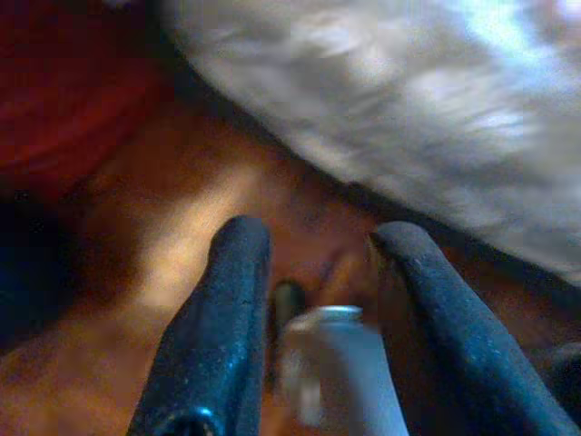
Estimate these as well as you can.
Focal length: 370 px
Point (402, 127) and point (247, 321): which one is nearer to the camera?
point (247, 321)
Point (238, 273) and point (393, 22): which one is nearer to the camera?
point (238, 273)
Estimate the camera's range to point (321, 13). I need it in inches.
That's 10.4 inches.
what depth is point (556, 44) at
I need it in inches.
Estimated at 9.4 inches.
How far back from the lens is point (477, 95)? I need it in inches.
The depth is 10.4 inches.
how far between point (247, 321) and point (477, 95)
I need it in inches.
Close to 10.7 inches.
